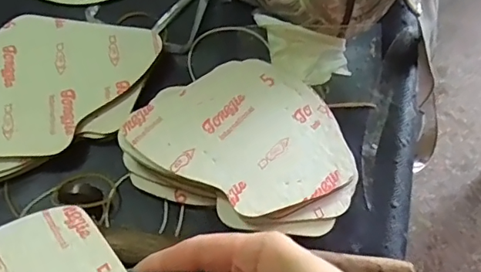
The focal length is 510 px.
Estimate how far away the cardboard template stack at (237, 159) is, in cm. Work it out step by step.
Edges: (120, 148), (348, 148)
True span ≈ 16.7 cm
Apparent span = 348 − 120 = 228 px
Distance = focal length × true span / apparent span = 510 × 16.7 / 228 = 37.4 cm
